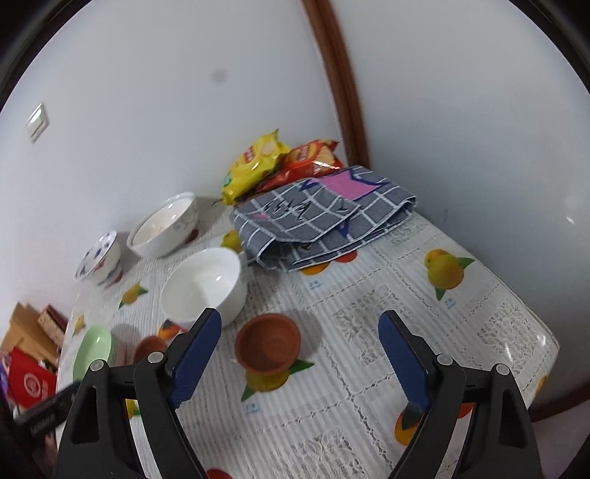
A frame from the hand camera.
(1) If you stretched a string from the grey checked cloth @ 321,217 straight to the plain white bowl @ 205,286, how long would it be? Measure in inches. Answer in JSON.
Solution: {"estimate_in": 8.0}
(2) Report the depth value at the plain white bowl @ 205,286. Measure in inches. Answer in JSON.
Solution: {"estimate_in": 12.5}
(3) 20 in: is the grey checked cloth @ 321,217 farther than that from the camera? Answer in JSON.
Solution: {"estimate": false}
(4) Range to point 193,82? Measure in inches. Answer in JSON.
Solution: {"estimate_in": 15.0}
